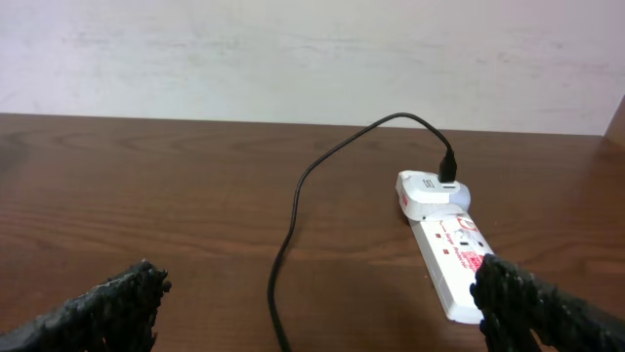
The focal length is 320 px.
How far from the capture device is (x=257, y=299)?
27.8 cm

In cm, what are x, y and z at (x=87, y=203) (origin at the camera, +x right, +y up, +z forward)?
(-27.6, -3.6, 39.0)

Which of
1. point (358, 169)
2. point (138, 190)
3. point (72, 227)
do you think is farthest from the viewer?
point (358, 169)

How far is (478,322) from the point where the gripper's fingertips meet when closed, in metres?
0.23

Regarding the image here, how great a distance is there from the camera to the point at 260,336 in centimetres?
24.9

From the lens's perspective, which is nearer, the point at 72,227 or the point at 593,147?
the point at 72,227

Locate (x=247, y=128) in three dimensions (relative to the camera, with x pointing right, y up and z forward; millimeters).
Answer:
(-115, 86, 590)

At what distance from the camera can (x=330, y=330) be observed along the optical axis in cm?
25.4

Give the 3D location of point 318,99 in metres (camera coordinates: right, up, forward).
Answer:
(0.017, 0.141, 0.594)

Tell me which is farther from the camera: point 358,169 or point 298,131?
point 298,131

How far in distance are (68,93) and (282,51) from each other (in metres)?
0.41

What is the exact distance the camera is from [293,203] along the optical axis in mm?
395

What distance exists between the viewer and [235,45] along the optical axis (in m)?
0.55

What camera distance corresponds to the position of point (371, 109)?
603 mm

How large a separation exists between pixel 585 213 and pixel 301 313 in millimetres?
385

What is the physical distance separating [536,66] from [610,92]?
157 millimetres

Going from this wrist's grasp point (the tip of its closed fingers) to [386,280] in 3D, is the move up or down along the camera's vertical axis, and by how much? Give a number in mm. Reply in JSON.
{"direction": "down", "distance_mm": 65}

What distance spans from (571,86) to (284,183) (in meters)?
0.56

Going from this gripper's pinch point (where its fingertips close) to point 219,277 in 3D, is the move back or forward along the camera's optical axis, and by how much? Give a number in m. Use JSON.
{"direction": "forward", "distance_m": 0.203}

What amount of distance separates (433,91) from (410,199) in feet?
1.08

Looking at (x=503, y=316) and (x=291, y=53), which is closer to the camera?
(x=503, y=316)

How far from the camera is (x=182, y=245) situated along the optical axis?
331mm

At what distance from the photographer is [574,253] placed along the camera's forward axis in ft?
1.11

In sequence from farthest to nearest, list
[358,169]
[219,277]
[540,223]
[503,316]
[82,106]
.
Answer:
1. [82,106]
2. [358,169]
3. [540,223]
4. [219,277]
5. [503,316]

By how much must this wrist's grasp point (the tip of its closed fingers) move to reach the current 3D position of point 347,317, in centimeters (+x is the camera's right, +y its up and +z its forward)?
(3.2, -8.5, 17.0)

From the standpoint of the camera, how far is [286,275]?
0.30m

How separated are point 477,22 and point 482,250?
410 millimetres
